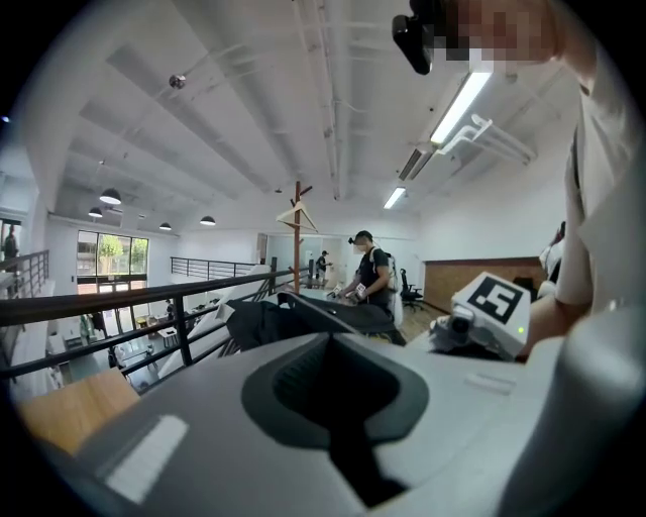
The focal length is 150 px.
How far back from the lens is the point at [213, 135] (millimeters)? Roughly 2289 millimeters.
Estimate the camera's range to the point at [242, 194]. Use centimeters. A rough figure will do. The camera is 533 centimeters from the point at [242, 194].
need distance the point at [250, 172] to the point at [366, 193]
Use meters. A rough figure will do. Roughly 3.66 meters.
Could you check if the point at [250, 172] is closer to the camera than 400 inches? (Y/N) Y.
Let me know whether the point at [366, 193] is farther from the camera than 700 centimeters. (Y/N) N.
